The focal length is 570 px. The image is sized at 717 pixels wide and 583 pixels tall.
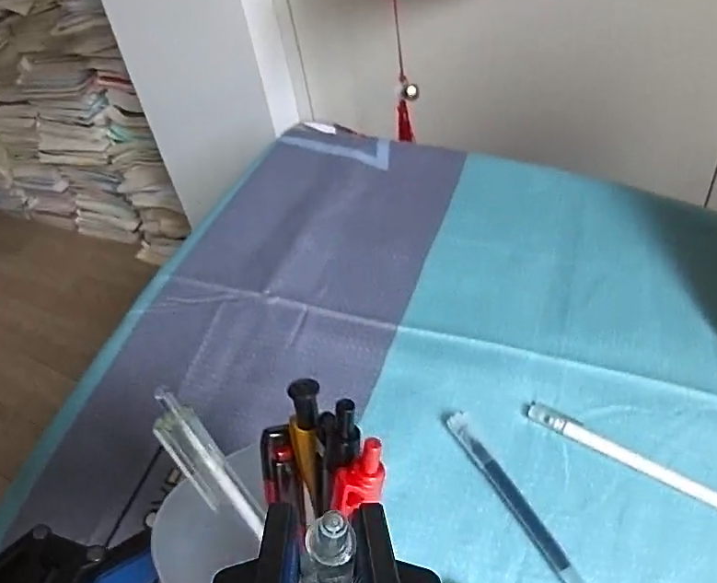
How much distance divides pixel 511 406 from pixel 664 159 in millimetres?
445

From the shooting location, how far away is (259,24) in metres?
0.632

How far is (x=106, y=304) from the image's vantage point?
3.717 ft

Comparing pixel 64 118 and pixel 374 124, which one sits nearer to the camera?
pixel 374 124

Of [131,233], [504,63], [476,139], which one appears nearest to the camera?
[504,63]

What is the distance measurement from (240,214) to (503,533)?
0.298 m

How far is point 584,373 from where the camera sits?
30.1cm

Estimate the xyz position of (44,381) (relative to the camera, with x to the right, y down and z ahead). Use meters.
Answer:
(-0.632, 0.166, 1.008)

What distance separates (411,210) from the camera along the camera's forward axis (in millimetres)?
410

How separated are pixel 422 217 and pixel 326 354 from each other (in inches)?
5.21

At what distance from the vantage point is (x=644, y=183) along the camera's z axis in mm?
608

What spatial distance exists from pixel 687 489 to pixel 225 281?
0.311m

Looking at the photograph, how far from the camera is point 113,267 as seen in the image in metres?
1.210

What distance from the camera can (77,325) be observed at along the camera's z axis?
1.102 metres

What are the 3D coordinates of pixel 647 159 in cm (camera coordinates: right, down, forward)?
(33.2, -16.1, 58.4)

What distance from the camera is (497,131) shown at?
650 mm

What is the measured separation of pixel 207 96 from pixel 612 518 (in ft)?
2.271

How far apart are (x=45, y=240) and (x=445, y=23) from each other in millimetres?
1192

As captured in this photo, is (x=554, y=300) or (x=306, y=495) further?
(x=554, y=300)

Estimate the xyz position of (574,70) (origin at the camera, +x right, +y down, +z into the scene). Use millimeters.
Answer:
(234, -245, 552)

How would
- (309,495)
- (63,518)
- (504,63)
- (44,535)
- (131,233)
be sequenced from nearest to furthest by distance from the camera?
(309,495) < (44,535) < (63,518) < (504,63) < (131,233)

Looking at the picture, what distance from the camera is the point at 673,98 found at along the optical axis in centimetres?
51.8

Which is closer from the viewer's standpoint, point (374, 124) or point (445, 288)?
point (445, 288)
